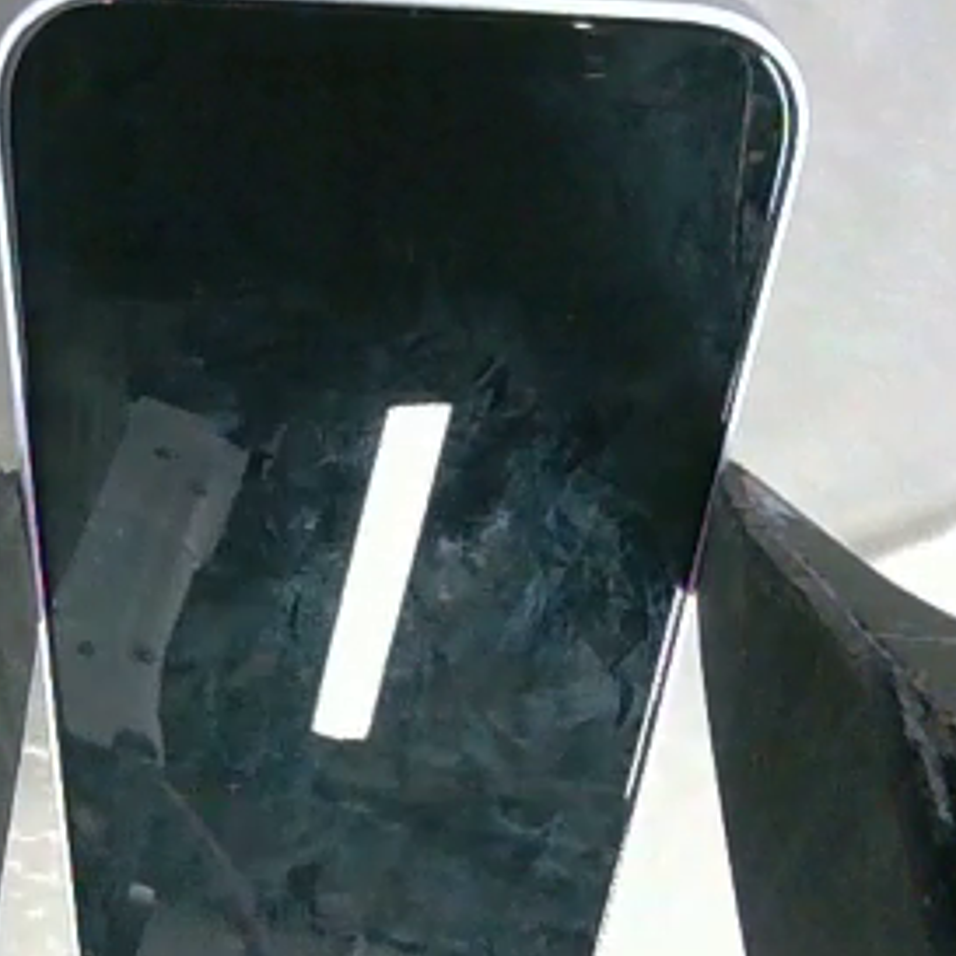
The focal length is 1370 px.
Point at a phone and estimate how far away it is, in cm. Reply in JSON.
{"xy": [386, 260], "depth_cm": 12.3}
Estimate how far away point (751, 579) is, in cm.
12.5
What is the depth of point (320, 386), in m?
0.130
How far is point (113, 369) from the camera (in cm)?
12.8
